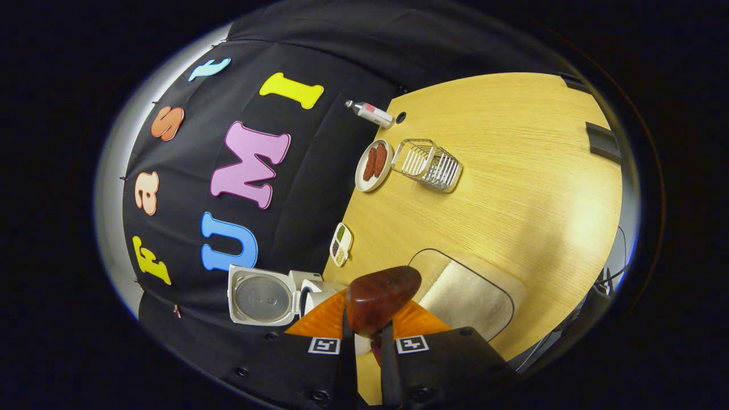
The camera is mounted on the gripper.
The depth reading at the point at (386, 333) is 75 mm.
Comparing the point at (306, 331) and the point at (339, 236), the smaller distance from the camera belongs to the point at (306, 331).
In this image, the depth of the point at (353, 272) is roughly 584 mm.
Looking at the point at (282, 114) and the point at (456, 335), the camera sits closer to the point at (456, 335).
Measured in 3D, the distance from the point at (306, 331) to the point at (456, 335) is 77 mm.
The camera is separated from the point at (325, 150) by 782 mm.
